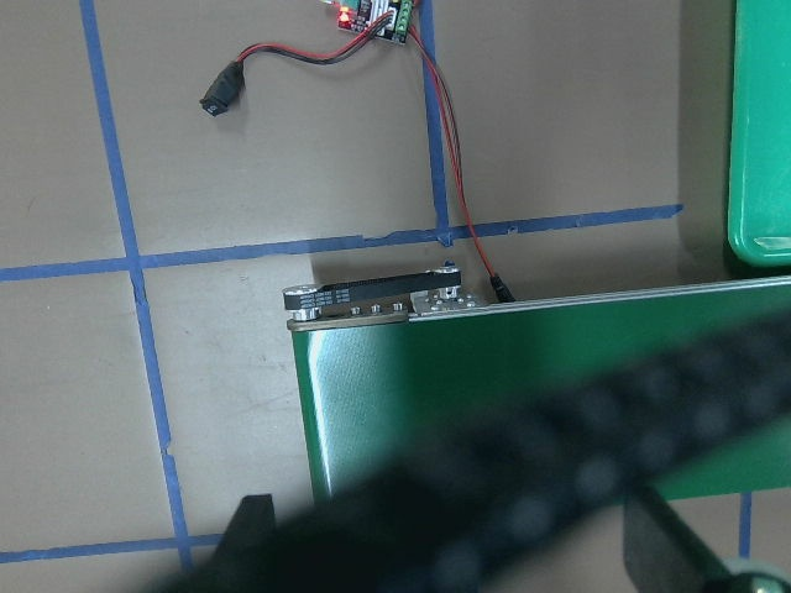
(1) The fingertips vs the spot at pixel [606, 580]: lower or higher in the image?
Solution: The fingertips are higher in the image.
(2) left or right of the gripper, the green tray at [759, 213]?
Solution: Right, judging by the image.
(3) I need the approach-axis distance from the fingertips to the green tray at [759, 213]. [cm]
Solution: That'd be 29.0 centimeters.
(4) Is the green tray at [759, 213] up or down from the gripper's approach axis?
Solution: Shift up.
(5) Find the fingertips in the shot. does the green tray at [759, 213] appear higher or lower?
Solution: The green tray at [759, 213] is higher in the shot.
